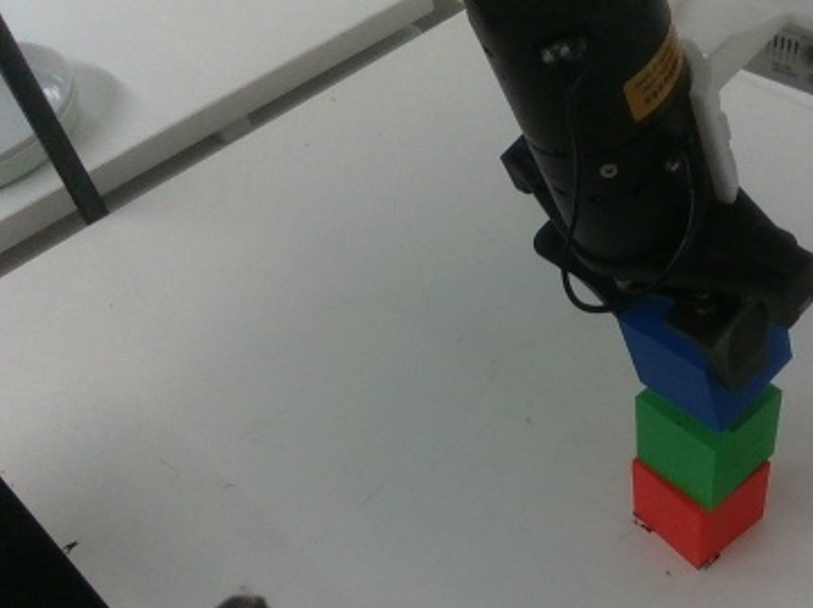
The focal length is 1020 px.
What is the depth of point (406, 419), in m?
0.61
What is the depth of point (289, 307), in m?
0.68
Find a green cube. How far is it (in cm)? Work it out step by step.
Pixel: (703, 460)
Endpoints: (638, 450), (773, 445)
Size in pixels = √((773 - 638)² + (450 - 445)²) = 135 px
True size ≈ 6.4 cm
Depth = focal length · true size / size in pixels = 1020 · 6.4 / 135 = 48.4 cm
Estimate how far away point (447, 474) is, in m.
0.58
